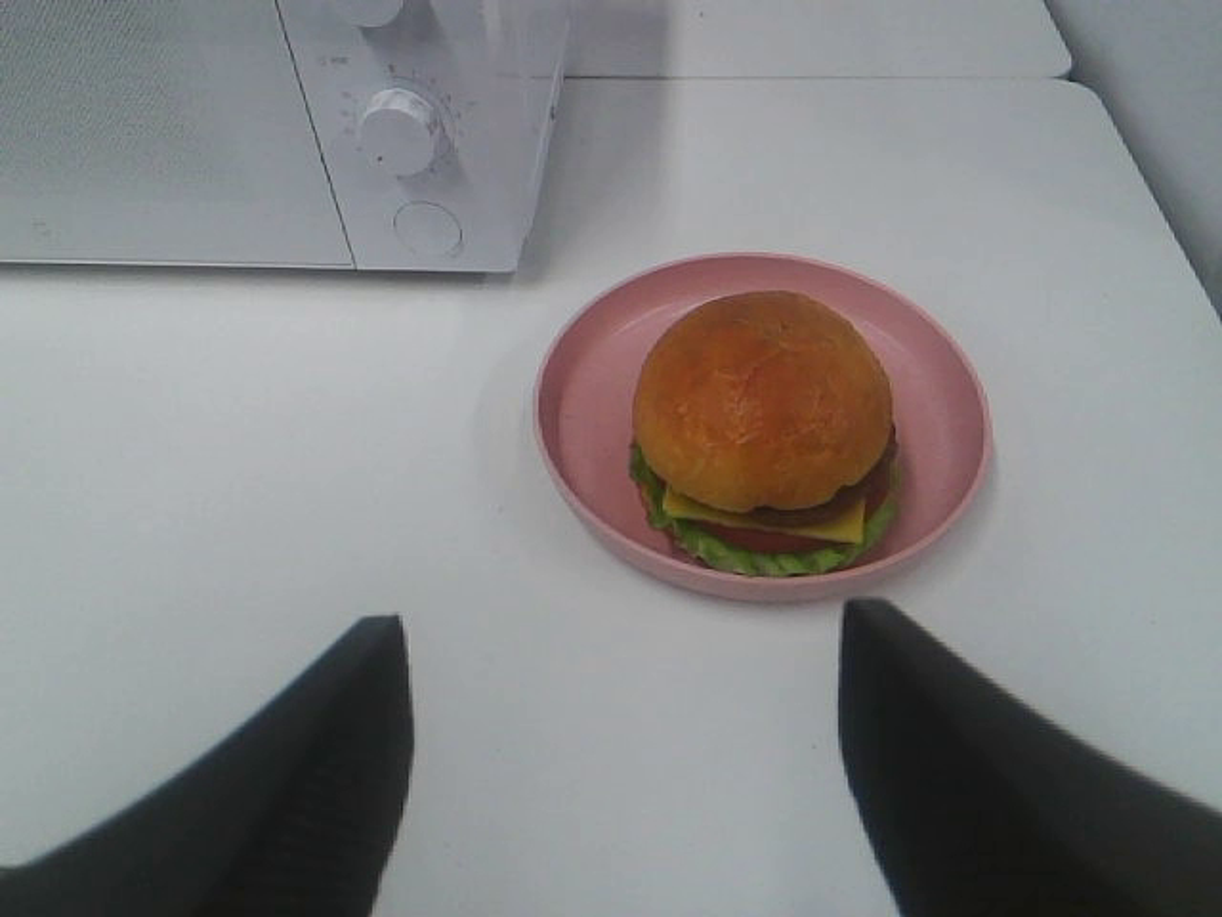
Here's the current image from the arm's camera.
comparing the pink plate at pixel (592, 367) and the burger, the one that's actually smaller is the burger.
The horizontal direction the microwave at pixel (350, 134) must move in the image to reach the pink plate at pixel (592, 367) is right.
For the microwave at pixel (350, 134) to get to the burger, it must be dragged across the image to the right.
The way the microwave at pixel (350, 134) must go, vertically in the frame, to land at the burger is down.
